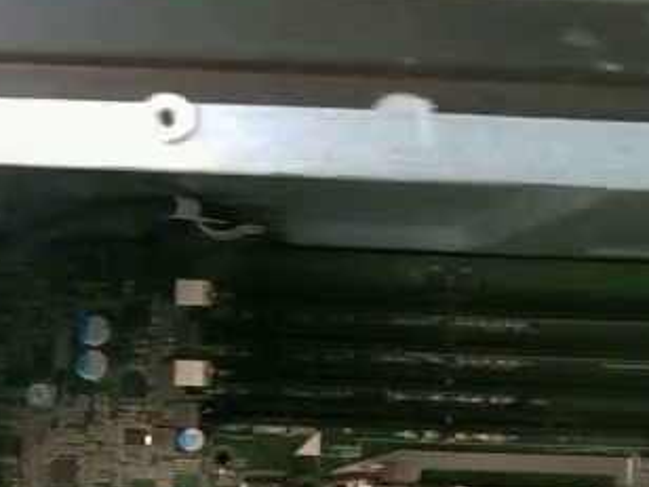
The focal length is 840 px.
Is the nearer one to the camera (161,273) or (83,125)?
(83,125)

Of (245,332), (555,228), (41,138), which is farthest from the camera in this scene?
(245,332)

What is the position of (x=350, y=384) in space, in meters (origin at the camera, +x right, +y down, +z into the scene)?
(0.007, 0.038, 0.226)

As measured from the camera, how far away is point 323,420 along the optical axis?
225 millimetres

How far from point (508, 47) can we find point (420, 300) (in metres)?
0.15

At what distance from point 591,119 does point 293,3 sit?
31 mm

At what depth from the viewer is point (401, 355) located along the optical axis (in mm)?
228

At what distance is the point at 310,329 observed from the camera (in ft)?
0.74

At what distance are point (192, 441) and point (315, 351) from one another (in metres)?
0.04

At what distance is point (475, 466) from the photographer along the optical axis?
0.23 m

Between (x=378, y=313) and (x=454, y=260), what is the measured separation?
0.083 ft

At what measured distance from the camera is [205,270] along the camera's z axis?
0.23m

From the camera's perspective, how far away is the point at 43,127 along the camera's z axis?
8.0cm

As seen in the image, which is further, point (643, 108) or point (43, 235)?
point (43, 235)

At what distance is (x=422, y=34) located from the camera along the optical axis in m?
0.08

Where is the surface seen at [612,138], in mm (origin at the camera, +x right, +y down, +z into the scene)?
(28, -10, 84)

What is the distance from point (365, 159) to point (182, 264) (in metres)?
0.15

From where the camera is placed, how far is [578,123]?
0.274 ft

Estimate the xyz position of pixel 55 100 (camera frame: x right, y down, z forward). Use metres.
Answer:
(-0.026, -0.014, 0.080)

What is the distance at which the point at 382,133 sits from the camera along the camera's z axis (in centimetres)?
8.2

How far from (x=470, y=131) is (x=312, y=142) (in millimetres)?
15

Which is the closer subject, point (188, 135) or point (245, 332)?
point (188, 135)

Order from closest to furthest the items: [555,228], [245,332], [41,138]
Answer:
1. [41,138]
2. [555,228]
3. [245,332]
